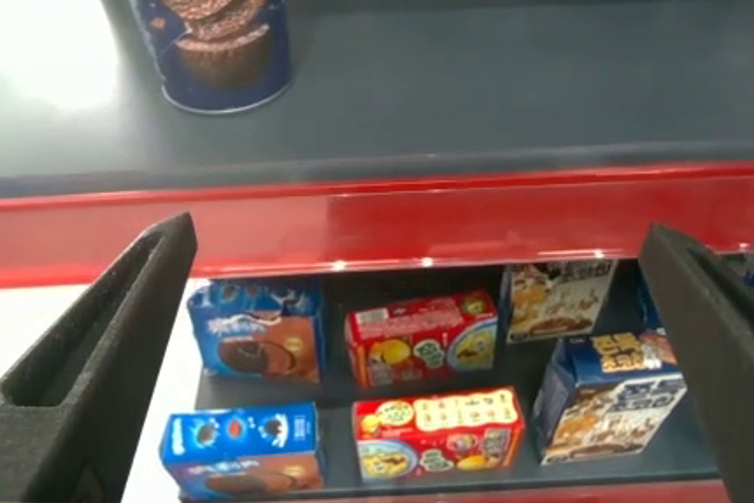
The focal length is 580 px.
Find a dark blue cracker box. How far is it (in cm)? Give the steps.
Position in the image: (241, 454)
Endpoints: (162, 459), (319, 447)
Size in the image = sqrt((319 - 162)**2 + (459 - 447)**2) = 157 px
True size ~ 13.3 cm
Depth = focal length * true size / size in the image = 580 * 13.3 / 157 = 49.1 cm
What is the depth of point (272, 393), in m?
0.606
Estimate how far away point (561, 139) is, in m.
0.245
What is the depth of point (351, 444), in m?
0.563
